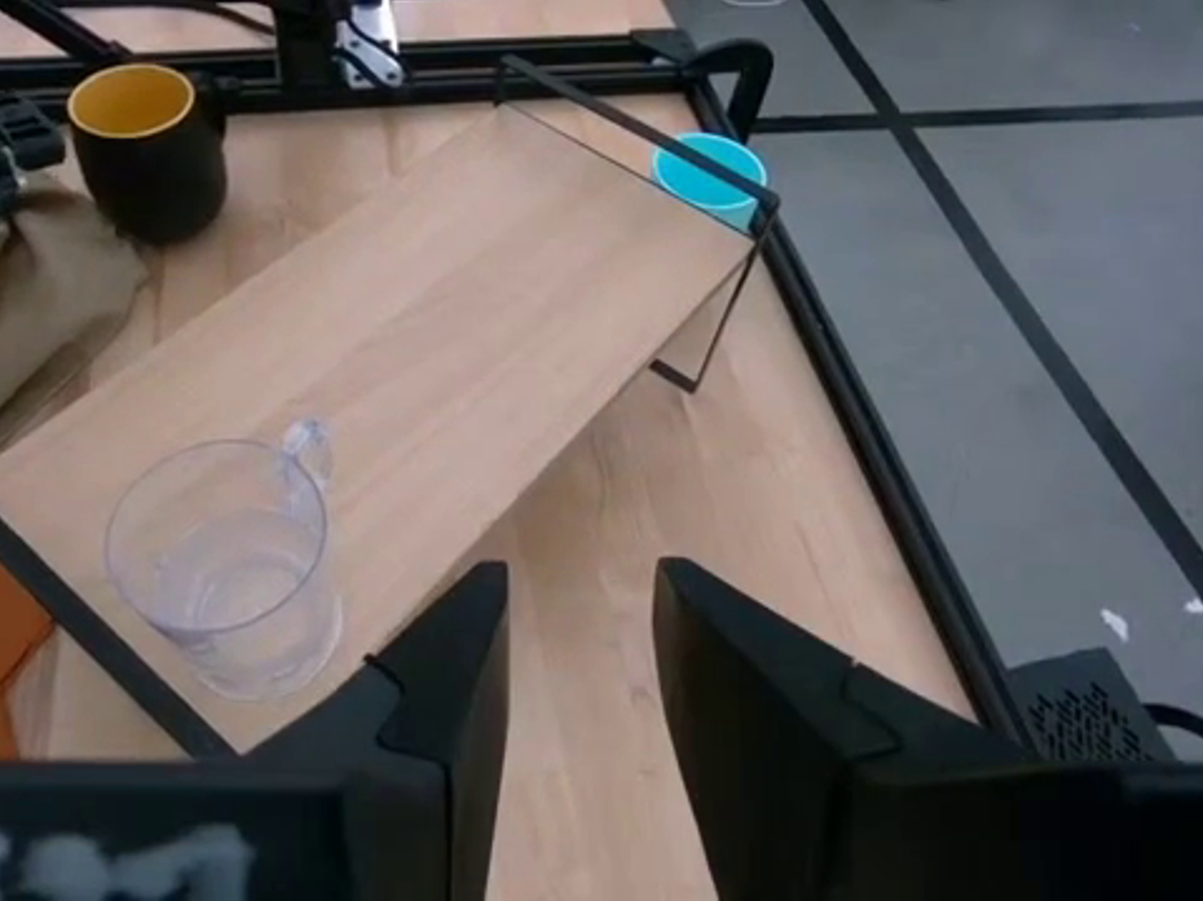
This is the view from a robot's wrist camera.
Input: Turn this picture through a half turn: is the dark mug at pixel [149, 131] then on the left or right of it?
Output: right
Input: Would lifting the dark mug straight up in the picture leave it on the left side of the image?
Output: yes
